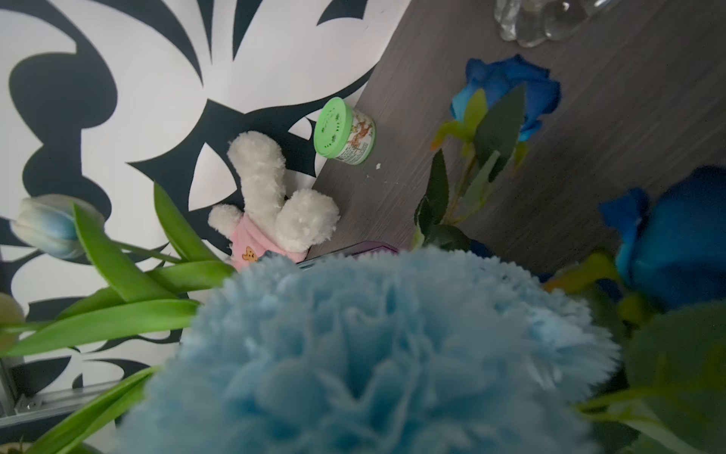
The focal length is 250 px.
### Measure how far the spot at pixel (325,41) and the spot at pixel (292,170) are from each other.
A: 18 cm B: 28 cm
A

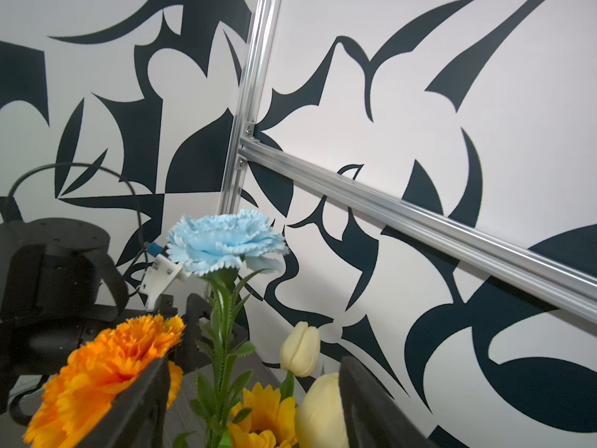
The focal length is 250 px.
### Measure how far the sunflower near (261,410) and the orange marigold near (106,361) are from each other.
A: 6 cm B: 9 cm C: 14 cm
C

